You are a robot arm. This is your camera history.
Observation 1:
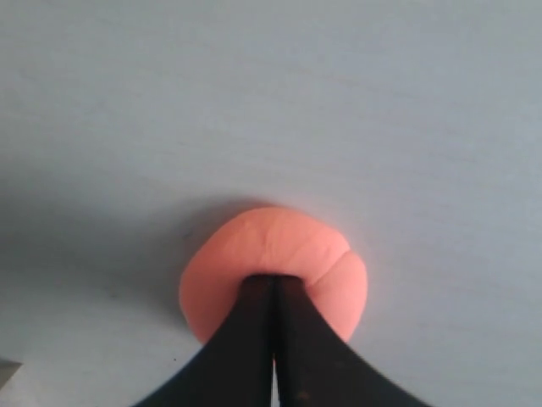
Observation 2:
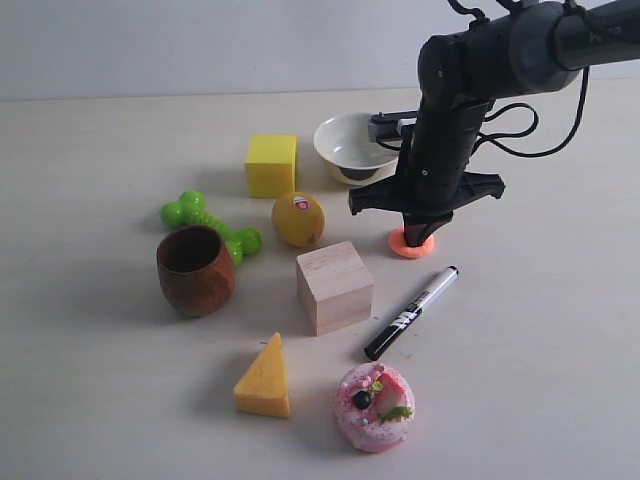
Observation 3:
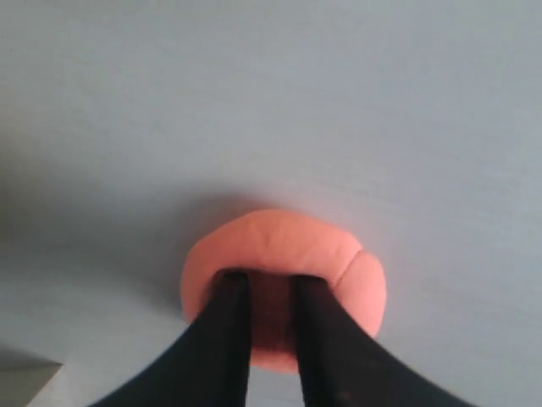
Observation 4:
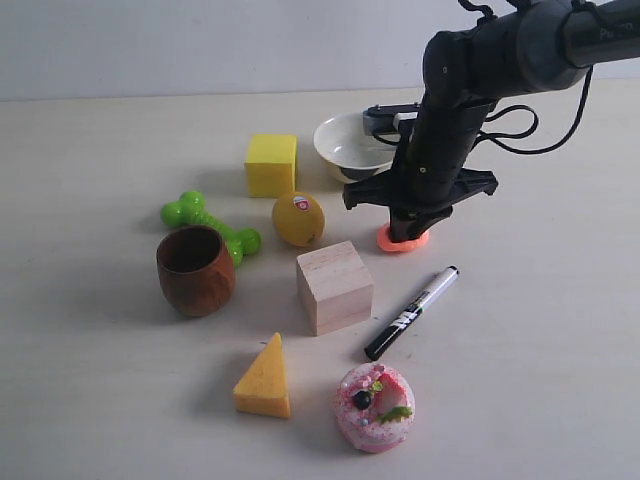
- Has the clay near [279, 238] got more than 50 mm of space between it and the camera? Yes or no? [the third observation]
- yes
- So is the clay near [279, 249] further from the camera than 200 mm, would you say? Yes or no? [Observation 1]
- no
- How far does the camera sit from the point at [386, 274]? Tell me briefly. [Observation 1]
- The point at [386, 274] sits about 123 mm away.
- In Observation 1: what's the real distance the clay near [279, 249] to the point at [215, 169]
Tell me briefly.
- I get 28 mm.
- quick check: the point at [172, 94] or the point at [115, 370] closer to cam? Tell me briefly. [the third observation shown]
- The point at [172, 94] is closer.
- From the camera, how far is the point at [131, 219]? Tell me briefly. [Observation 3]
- The point at [131, 219] sits about 139 mm away.
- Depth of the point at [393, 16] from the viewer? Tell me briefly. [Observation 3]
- About 119 mm from the camera.
